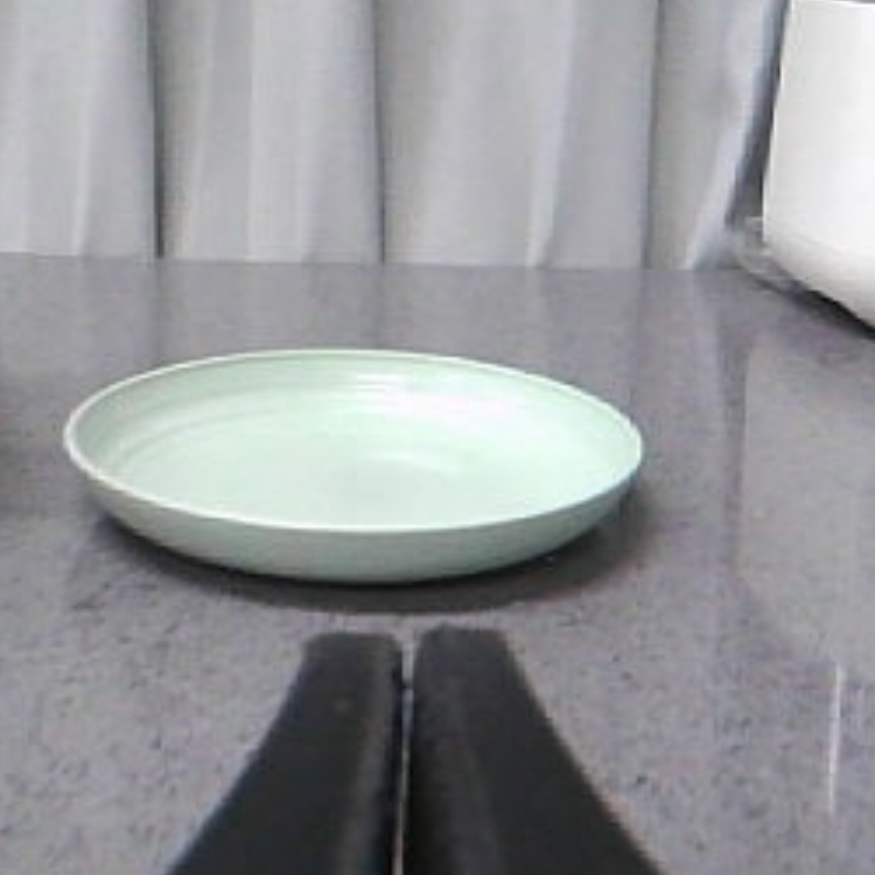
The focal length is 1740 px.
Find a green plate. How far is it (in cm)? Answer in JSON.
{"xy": [309, 467], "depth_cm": 62.6}
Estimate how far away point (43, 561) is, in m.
0.551
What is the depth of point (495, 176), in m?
1.010
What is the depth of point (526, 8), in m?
0.988
